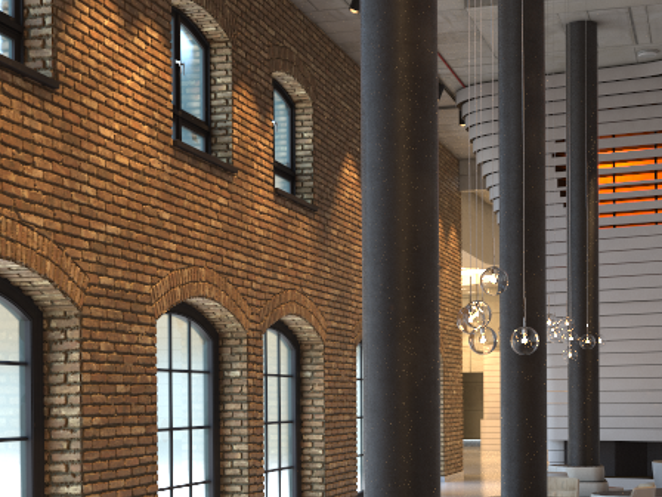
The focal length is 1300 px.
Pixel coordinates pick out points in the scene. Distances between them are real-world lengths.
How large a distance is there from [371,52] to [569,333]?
28.3 ft

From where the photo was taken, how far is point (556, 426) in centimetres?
1905

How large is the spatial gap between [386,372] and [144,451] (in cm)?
524

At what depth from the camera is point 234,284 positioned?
13.3 metres

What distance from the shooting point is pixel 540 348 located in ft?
34.3

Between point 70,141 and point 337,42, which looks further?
point 337,42

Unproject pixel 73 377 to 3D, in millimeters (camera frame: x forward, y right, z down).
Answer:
(9928, -1979, 990)

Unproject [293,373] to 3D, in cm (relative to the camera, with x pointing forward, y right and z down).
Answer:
(1620, -47, 156)

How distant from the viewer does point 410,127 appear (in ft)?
20.7

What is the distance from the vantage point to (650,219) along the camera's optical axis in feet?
60.4

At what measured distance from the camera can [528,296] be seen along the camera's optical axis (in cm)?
1045

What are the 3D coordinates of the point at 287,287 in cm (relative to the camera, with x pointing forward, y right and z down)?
(1497, -50, 45)

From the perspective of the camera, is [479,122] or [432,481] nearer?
[432,481]

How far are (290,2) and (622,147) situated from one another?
577 cm

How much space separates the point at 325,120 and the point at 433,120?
1045cm

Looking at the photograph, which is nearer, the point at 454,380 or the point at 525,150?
the point at 525,150

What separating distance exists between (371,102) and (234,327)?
7421mm

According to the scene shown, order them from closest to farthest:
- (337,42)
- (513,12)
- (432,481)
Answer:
(432,481), (513,12), (337,42)

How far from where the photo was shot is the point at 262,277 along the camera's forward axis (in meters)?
14.2

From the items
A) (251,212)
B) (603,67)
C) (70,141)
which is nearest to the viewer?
(70,141)

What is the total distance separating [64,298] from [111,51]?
86.5 inches

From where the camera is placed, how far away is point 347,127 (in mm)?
17866

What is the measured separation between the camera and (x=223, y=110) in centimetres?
1350
